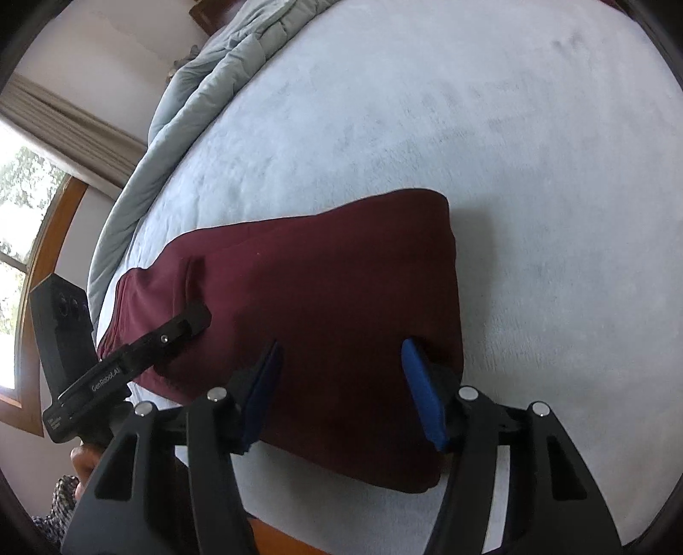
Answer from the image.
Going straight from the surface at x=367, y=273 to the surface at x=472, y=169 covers 10.3 cm.
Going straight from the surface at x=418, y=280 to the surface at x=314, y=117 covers 28.7 cm.
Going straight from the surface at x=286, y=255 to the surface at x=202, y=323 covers 9.8 cm.
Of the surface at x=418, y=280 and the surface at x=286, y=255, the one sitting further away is the surface at x=286, y=255.
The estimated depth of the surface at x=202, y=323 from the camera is 19.8 cm.
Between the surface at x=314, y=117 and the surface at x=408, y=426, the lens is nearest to the surface at x=408, y=426.
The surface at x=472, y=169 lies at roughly 15.1 cm from the camera.
